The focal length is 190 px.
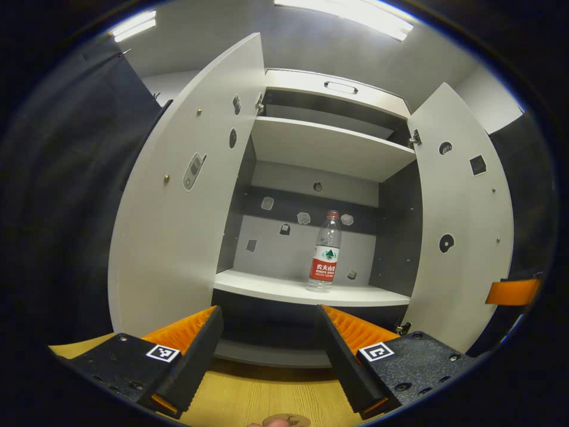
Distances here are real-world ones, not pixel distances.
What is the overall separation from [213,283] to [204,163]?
0.254 m

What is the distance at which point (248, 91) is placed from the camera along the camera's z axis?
0.321m

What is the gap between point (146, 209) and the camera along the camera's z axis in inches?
4.95

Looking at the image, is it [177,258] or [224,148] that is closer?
[177,258]

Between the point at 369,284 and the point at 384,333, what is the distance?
0.609m

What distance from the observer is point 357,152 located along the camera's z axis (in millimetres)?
511

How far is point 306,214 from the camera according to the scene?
64.5 cm

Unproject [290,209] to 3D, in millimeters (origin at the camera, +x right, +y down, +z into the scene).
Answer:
(19, -17, 644)

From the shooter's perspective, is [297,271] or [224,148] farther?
[297,271]

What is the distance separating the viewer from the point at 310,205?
651mm

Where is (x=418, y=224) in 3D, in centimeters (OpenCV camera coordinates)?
(35.2, 3.1, 40.7)

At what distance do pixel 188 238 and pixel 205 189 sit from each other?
8.0 centimetres

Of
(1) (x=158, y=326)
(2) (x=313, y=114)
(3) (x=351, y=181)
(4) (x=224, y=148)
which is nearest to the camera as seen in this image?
(1) (x=158, y=326)

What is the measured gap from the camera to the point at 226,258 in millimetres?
492

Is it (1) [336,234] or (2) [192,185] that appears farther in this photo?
(1) [336,234]

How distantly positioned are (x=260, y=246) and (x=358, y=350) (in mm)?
563

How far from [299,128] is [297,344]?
2.249 feet

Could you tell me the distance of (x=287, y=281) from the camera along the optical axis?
53.2 cm

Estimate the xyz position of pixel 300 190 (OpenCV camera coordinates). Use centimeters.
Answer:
(5.8, -9.3, 65.8)

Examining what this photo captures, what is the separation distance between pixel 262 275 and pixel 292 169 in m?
0.435

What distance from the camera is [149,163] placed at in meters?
0.119

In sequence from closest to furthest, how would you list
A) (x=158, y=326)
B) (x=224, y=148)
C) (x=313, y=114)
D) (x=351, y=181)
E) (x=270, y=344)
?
(x=158, y=326), (x=224, y=148), (x=270, y=344), (x=313, y=114), (x=351, y=181)

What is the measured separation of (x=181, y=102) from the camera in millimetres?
134
